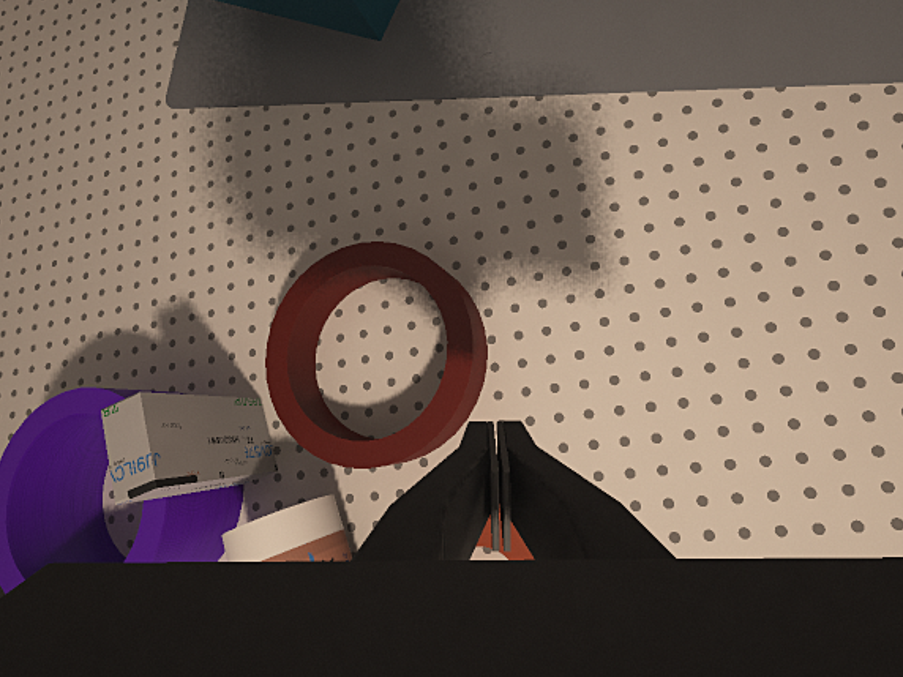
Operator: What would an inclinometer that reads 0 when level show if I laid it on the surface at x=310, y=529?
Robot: 59°
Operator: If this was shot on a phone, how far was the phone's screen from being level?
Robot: 20°
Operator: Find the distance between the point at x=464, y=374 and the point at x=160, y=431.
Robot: 11.8 cm
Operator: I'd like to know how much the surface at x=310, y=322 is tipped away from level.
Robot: 90°
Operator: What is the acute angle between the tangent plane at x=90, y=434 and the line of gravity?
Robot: 0°
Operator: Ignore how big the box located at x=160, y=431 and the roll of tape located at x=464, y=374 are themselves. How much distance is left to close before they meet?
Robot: 2.0 cm
